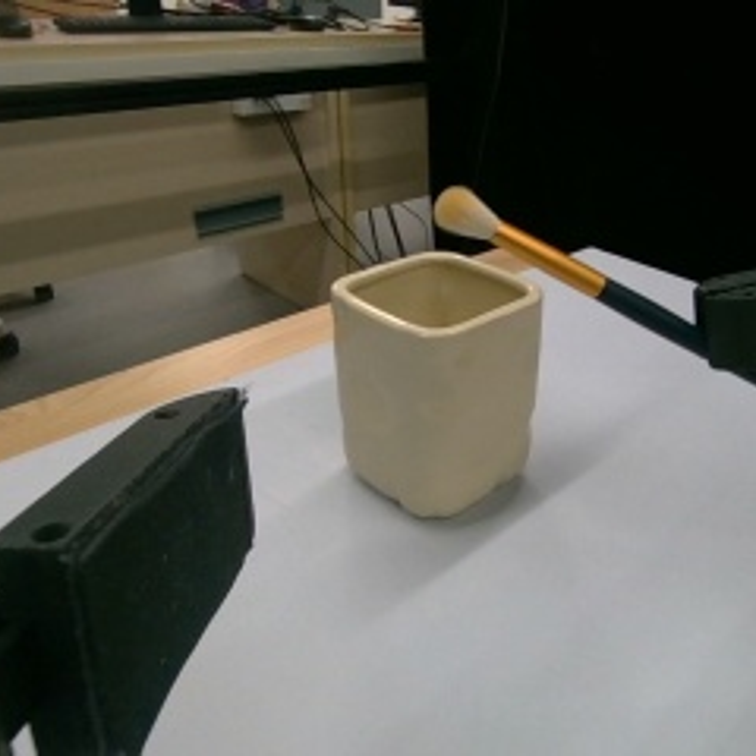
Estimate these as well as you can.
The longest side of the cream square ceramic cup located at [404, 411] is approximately 13.4 cm.
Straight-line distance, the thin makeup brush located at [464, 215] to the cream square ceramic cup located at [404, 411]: 14.0 cm.
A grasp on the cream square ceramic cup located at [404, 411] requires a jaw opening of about 9.4 cm.
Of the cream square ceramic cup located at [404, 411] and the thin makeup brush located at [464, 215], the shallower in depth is the thin makeup brush.
